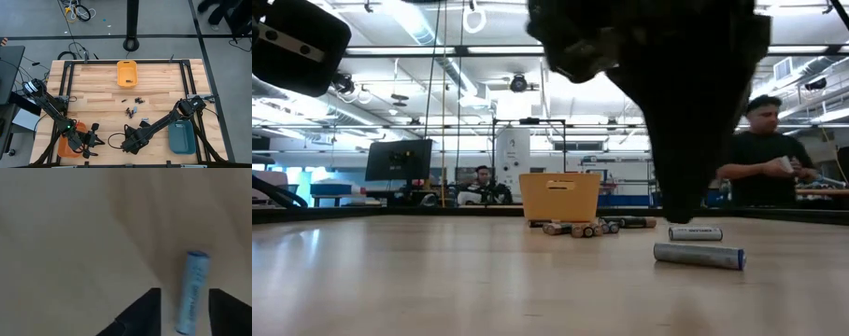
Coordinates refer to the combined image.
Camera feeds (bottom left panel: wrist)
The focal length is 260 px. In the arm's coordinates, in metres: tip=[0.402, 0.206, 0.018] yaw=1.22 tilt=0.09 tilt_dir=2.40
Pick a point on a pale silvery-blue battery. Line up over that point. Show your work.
Pale silvery-blue battery: pixel (191, 293)
Spot straight below the gripper: (179, 278)
Gap right in the picture ≈ 0.006 m
Gap up in the picture ≈ -0.007 m
Picture right, in the arm's axes = (cos(yaw), sin(yaw)) = (cos(1.22), sin(1.22)) = (0.344, 0.939)
Picture up, in the arm's axes = (-sin(yaw), cos(yaw)) = (-0.939, 0.344)
Move = gap right · picture right + gap up · picture up = 0.006 · (0.344, 0.939) + (-0.007) · (-0.939, 0.344) = (0.009, 0.003) m
Goal = tip + move = (0.402, 0.206) + (0.009, 0.003) = (0.411, 0.209) m
Length of the move = √(0.009² + 0.003²) = 0.009 m
Lined up before the move (within 0.02 m)? 0.009 < 0.02, so yes
